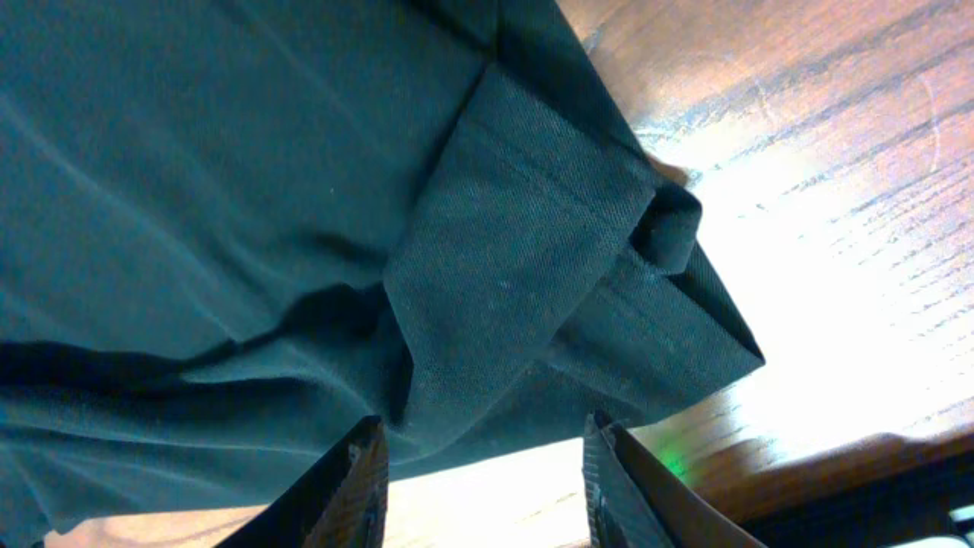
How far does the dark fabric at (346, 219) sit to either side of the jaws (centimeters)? 5.4 to the left
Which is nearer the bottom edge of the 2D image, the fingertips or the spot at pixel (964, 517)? the spot at pixel (964, 517)
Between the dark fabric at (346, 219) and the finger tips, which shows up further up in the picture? the dark fabric at (346, 219)
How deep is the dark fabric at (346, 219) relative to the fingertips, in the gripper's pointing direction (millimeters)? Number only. 111
